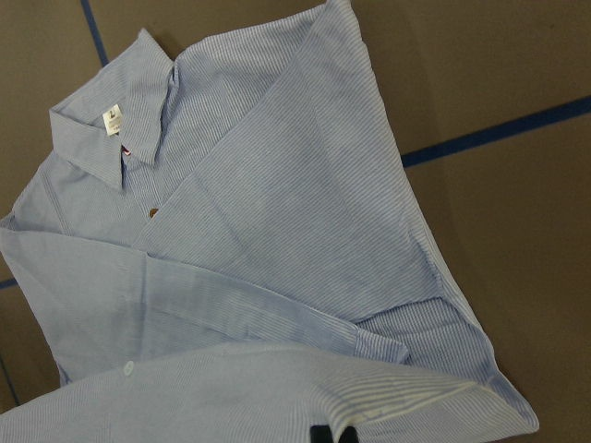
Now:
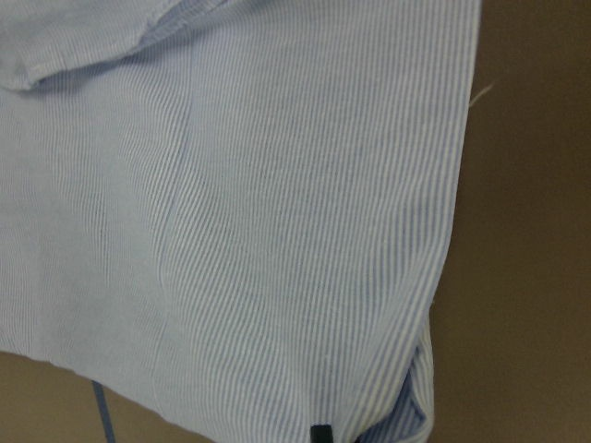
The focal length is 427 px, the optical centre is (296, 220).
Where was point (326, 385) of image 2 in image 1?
out of view
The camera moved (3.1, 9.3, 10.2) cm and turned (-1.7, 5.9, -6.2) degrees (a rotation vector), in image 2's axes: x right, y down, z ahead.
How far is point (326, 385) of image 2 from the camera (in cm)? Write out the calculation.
Match in image 1: out of view, so can't triangulate
Estimated depth ~ 21.4 cm
